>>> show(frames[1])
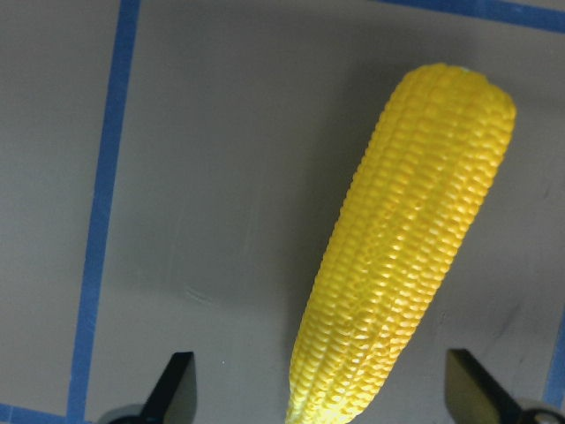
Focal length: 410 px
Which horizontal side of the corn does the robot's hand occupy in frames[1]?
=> Left
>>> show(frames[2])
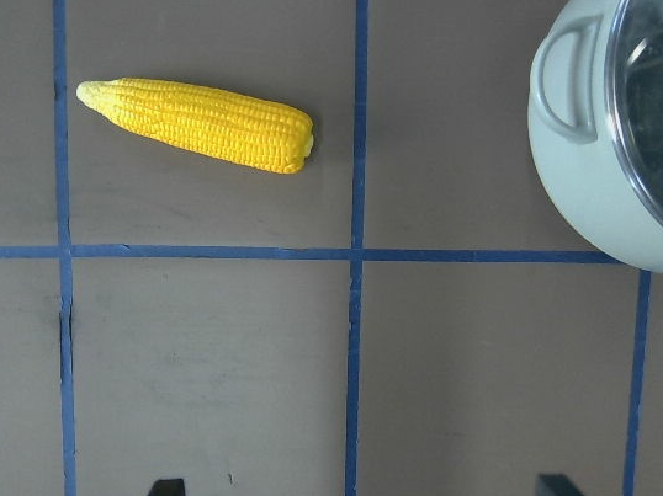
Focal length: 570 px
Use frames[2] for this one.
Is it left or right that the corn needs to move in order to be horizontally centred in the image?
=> Right
